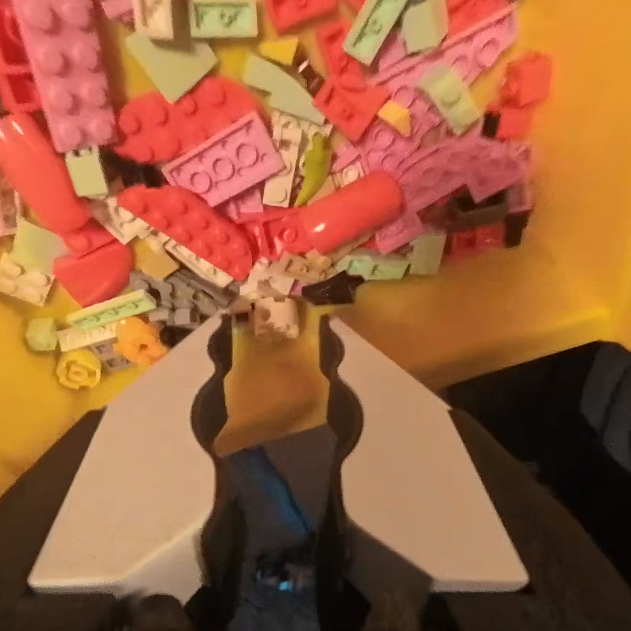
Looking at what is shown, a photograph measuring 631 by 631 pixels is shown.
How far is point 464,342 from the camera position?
0.150m

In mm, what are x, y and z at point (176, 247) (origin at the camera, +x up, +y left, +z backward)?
(21, 46, -149)

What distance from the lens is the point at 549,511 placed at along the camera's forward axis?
7.3cm

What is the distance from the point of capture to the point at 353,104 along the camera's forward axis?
0.426ft

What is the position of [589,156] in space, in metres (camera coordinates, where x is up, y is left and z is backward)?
(0.041, -0.073, -0.134)

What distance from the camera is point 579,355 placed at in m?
0.352

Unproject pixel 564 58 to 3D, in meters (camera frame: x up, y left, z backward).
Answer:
(0.065, -0.063, -0.131)

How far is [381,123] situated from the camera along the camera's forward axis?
0.454 feet

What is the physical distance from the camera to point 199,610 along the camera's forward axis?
0.222m

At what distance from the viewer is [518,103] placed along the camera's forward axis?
0.142 metres

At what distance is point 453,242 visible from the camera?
166mm

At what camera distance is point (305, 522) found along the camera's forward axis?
5.729 ft
